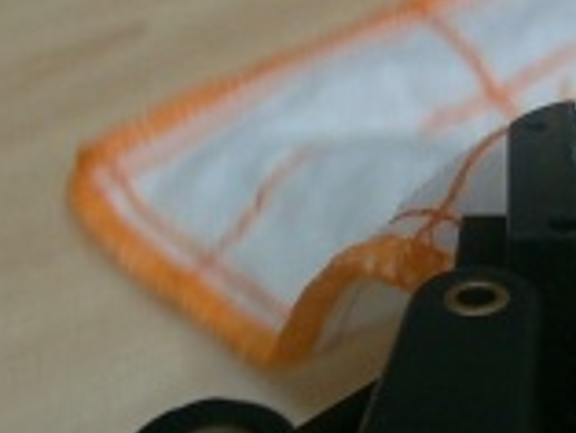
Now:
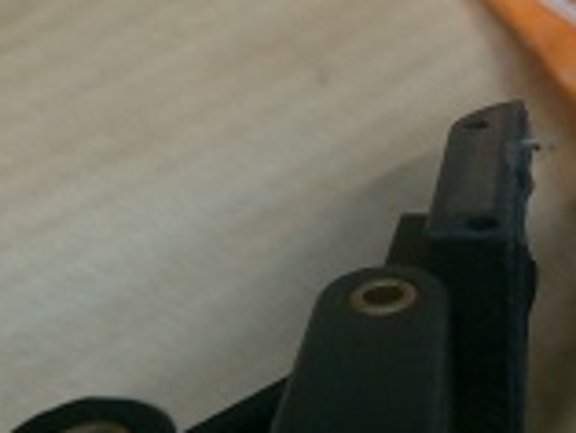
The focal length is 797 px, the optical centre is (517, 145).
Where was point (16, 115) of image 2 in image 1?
out of view
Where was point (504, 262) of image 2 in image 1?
on the gripper
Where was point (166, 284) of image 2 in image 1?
out of view
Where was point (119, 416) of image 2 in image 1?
on the gripper
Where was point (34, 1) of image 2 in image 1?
out of view
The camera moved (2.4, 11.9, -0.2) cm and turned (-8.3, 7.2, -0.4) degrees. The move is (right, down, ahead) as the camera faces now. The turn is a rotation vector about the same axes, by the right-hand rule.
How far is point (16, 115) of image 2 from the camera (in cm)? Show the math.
Same point in image 1: out of view, so can't triangulate
Estimated depth ≈ 11.5 cm
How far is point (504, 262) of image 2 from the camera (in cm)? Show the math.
Same point in image 1: it moves with the camera, so can't triangulate
Estimated depth ≈ 7.5 cm
